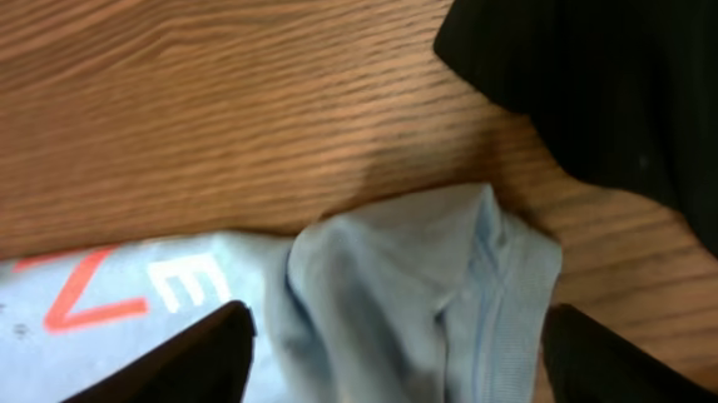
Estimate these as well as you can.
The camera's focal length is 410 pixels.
Question: Could you tell me how far to the left or right the black garment at (635, 45) is from the fingers?
Answer: 0.068 meters right.

Question: Does the hand have to go higher or lower in its camera image to point at the black garment at (635, 45)?
Answer: Up.

Question: Still short of the black garment at (635, 45) after the jaws advance 0.08 meters straight ahead?
Answer: No.

